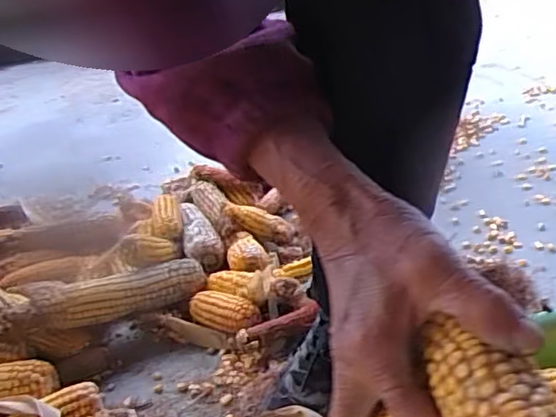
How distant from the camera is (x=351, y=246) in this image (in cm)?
28.5

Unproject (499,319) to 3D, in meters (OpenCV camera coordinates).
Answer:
(0.093, 0.047, 0.238)

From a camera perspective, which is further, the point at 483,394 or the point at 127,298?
the point at 127,298

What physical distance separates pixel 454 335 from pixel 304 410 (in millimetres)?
211

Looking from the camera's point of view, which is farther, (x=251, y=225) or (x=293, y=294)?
(x=251, y=225)

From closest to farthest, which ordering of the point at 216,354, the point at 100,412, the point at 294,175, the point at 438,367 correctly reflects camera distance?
1. the point at 438,367
2. the point at 294,175
3. the point at 100,412
4. the point at 216,354

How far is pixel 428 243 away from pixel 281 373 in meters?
0.324

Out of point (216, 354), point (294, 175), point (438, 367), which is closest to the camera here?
point (438, 367)

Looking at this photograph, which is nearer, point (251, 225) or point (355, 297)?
point (355, 297)

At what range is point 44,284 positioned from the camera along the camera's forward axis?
783mm

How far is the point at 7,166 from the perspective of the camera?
123.7 centimetres

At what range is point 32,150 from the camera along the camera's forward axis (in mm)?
1308

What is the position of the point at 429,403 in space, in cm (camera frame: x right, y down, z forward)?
(6.7, 8.8, 25.4)

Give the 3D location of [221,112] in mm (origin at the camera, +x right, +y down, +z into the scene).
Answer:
(-28, -49, 327)

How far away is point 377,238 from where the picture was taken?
10.90 inches

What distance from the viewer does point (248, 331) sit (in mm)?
631

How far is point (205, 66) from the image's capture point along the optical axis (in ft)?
1.057

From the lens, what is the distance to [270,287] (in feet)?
2.258

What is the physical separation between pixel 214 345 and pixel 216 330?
0.017 m

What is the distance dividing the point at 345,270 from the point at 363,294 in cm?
1.9

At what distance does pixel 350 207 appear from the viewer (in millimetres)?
292

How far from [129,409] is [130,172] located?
0.592 metres

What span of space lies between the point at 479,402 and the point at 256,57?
0.207 m
